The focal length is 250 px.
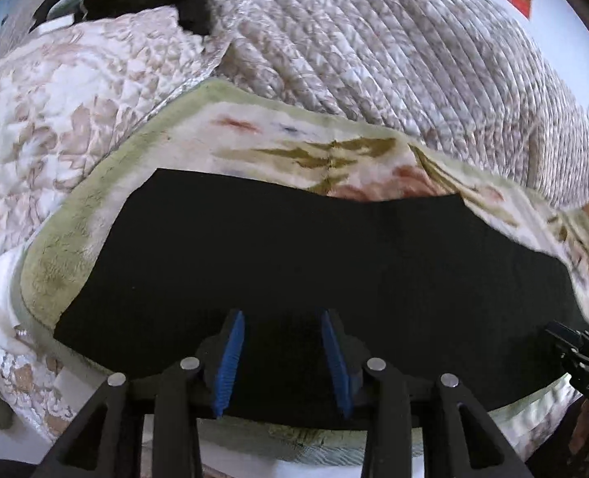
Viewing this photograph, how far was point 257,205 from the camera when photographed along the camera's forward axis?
185mm

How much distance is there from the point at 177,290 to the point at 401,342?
0.13m

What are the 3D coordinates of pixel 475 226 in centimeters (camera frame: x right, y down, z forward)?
(20.8, -1.6, 23.5)

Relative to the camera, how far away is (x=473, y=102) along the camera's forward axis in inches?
15.63

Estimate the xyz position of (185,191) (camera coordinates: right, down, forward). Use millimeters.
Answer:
(-83, -37, 177)

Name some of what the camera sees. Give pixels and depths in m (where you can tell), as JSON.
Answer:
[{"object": "black pants", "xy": [326, 263], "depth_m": 0.162}, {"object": "dark garment", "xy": [141, 0]}, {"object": "floral blanket", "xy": [243, 131], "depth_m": 0.284}]

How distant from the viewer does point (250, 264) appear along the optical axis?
0.489ft

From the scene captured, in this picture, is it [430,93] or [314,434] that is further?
[430,93]

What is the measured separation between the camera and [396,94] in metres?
0.43

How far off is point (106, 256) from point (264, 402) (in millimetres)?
127

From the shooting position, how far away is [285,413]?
0.312 feet

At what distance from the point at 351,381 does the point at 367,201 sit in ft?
0.70

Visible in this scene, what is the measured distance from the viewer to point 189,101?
29.9 cm

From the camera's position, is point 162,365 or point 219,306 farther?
point 219,306

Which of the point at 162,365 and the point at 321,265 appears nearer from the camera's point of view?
the point at 162,365

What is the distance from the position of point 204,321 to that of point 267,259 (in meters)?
0.06

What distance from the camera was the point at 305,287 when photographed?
0.481 ft

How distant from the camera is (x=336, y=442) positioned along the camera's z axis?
93mm
